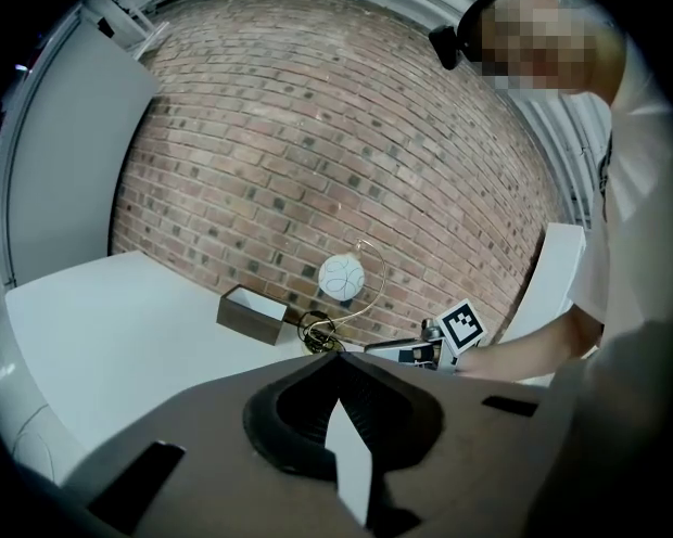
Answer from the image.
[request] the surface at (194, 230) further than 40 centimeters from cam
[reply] Yes
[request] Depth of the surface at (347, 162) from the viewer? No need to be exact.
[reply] 50 centimeters
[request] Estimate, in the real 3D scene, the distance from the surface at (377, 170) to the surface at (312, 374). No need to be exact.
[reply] 62 centimeters
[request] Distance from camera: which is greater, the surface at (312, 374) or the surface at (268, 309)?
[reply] The surface at (268, 309)
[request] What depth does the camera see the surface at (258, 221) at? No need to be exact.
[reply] 52 centimeters
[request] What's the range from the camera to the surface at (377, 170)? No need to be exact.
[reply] 52 centimeters
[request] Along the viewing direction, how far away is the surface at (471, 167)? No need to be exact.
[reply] 54 centimeters
